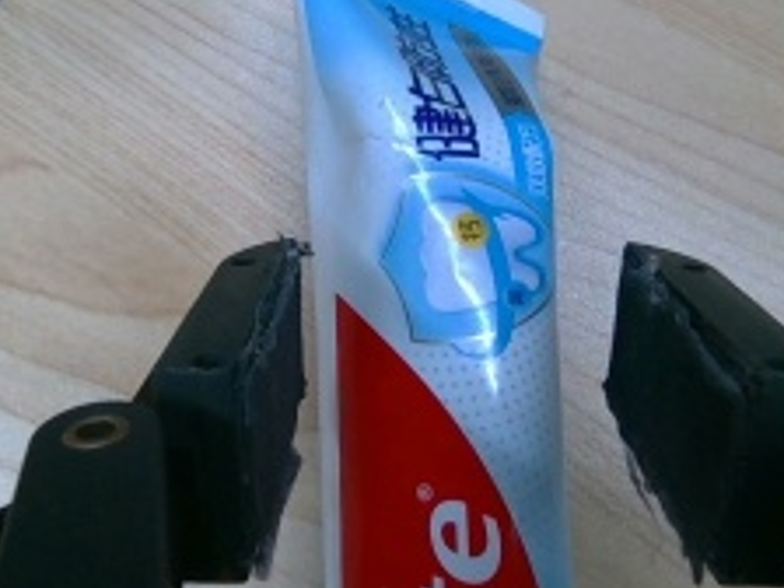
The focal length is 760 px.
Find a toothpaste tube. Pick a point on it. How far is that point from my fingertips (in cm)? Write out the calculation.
Where the fingertips would meet: at (457, 320), depth ≈ 11.2 cm
Toothpaste tube: at (428, 138), depth ≈ 11.9 cm
Ahead = object depth - fingertip depth = 11.9 - 11.2 = 0.7 cm
Right of the fingertips ≈ -0.4 cm
Down from the fingertips ≈ -2.8 cm
Straight-line distance = √(ahead² + right² + down²) = √(0.7² + (-0.4)² + (-2.8)²) = 2.9 cm
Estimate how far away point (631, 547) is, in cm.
14.0
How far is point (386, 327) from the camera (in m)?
0.113
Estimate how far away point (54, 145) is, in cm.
15.6
